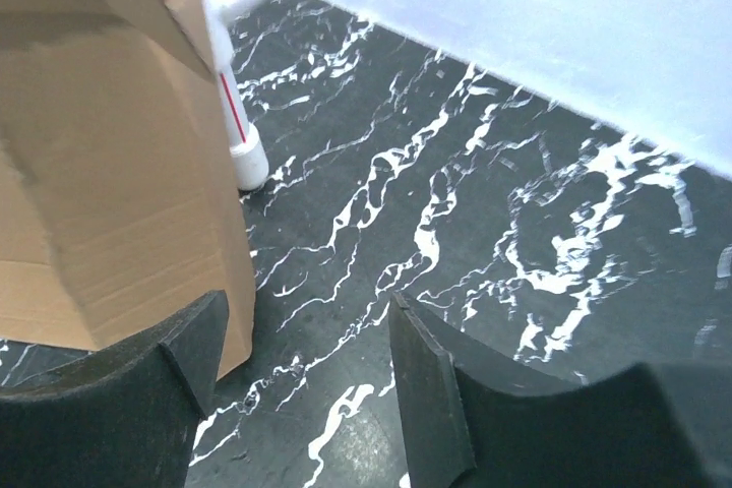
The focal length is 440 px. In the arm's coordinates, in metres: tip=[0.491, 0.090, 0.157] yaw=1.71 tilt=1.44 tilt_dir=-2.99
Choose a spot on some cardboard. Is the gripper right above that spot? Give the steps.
Cardboard: at (71, 233)
Going straight down, the gripper lands at: (330, 398)
Gap right in the picture ≈ -0.088 m
Gap up in the picture ≈ 0.028 m
Picture right, in the arm's axes = (cos(yaw), sin(yaw)) = (cos(1.71), sin(1.71)) = (-0.139, 0.990)
Picture up, in the arm's axes = (-sin(yaw), cos(yaw)) = (-0.990, -0.139)
Move = gap right * picture right + gap up * picture up = -0.088 * (-0.139, 0.990) + 0.028 * (-0.990, -0.139) = (-0.015, -0.091) m
Goal = tip + move = (0.491, 0.090) + (-0.015, -0.091) = (0.476, -0.001) m
Distance to move = sqrt((-0.015)^2 + (-0.091)^2) = 0.092 m
Lined up (within 0.02 m)? 0.092 >= 0.02, so no
